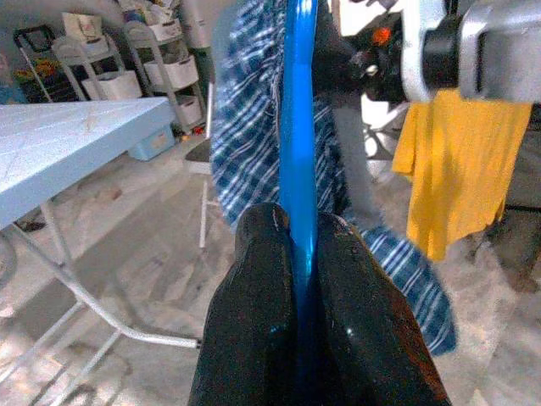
Point (64, 164) — depth? Reply in plain English.

Along the camera's viewing axis, point (64, 164) is 19.5 inches out.

So how far away from us is point (290, 119) in this picture? Reply in plain English.

The depth at point (290, 119) is 4.3 inches.

What's the spatial distance between point (64, 164) and point (319, 277)? Reply in plain English.

The actual distance between point (64, 164) and point (319, 277) is close to 20.9 inches.

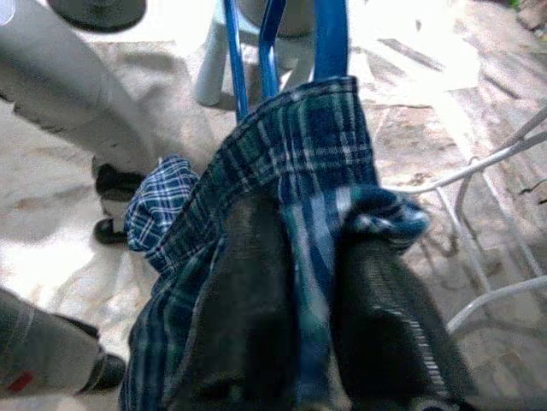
Point (164, 122) — depth? Reply in plain English.

Along the camera's viewing axis, point (164, 122) is 39.0 inches out.

So how far away from us is point (518, 339) in this picture? Reply in plain English.

The depth at point (518, 339) is 39.8 inches.

What's the spatial distance between point (518, 339) and point (543, 235)? Reply in plain English.

The actual distance between point (518, 339) and point (543, 235) is close to 17.2 inches.

